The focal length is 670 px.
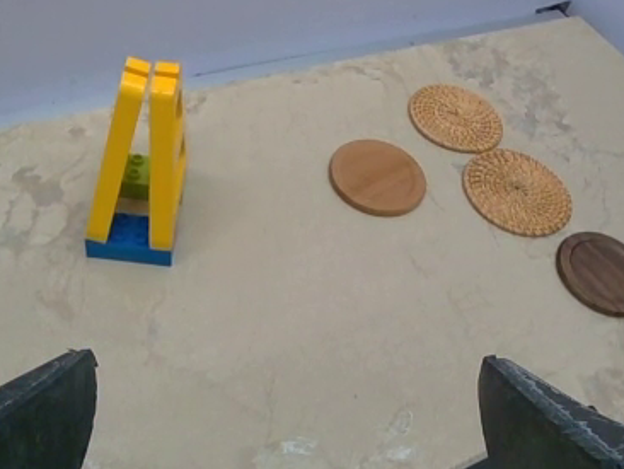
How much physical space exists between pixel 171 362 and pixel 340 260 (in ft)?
0.534

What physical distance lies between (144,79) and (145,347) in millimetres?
183

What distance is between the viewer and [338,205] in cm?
58.6

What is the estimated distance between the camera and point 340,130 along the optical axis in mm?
648

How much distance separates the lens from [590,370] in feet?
1.715

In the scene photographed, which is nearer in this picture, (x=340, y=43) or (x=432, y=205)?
(x=432, y=205)

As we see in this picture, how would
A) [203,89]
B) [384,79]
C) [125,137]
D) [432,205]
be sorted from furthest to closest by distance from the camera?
[384,79] → [203,89] → [432,205] → [125,137]

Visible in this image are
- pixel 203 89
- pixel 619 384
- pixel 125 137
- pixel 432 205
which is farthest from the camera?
pixel 203 89

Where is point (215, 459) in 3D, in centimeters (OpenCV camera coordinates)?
(-6.3, 14.6, 42.7)

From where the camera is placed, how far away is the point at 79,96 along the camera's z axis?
0.623 metres

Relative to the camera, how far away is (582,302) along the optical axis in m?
0.564

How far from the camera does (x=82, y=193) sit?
544mm

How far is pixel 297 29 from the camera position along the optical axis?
2.324 ft

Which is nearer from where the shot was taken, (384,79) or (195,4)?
(195,4)

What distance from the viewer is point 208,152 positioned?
598 mm

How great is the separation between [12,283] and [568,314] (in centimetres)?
44.1

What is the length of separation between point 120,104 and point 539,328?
0.365 m

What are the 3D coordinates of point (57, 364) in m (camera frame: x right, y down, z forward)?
(-0.051, 0.026, 0.133)

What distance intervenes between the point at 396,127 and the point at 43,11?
0.333 metres

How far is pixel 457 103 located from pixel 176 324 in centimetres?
39.2

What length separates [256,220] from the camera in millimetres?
558

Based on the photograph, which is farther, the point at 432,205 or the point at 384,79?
the point at 384,79

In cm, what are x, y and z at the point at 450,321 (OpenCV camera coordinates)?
(11.1, 7.0, 52.8)
